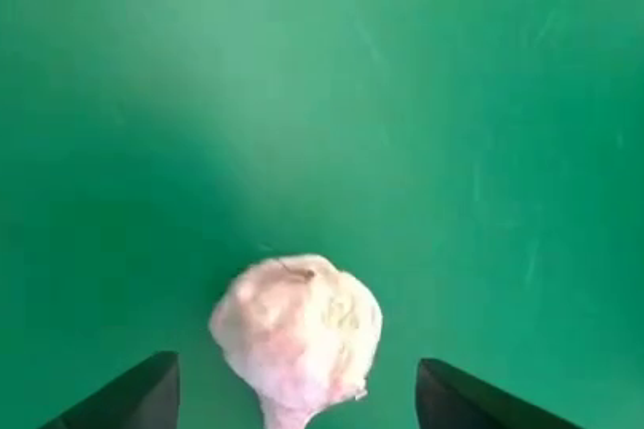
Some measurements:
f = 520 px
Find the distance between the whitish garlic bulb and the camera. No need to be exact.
About 12 cm.
